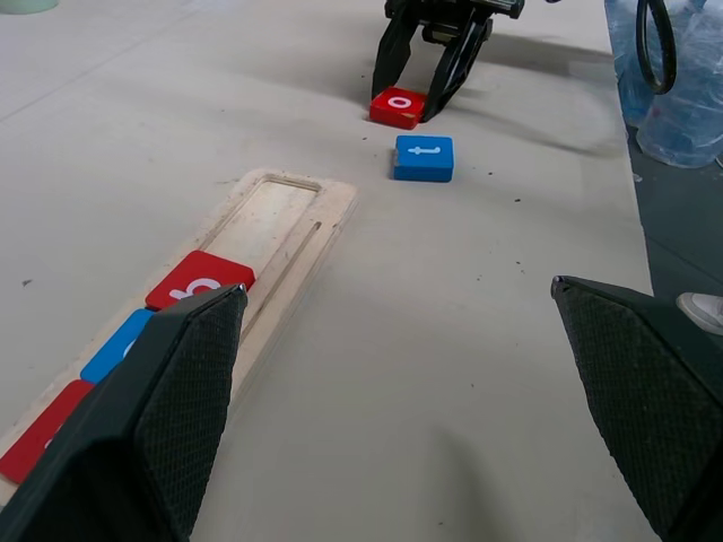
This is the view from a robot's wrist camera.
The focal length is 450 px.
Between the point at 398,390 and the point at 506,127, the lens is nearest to the point at 398,390.
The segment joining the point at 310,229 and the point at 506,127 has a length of 155mm.
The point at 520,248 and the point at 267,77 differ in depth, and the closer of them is the point at 520,248.
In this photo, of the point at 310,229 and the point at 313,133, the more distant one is the point at 313,133.
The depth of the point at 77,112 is 299mm.
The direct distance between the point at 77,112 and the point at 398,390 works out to 298mm.
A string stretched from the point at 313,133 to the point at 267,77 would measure 98mm.
